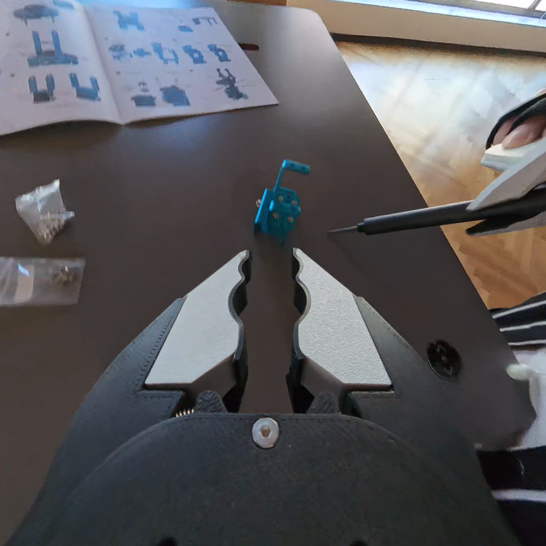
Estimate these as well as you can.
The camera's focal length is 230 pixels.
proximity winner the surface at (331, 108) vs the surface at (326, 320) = the surface at (326, 320)
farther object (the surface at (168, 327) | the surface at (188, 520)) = the surface at (168, 327)
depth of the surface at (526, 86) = 117 in
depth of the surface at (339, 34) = 108 in
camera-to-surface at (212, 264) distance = 8 in
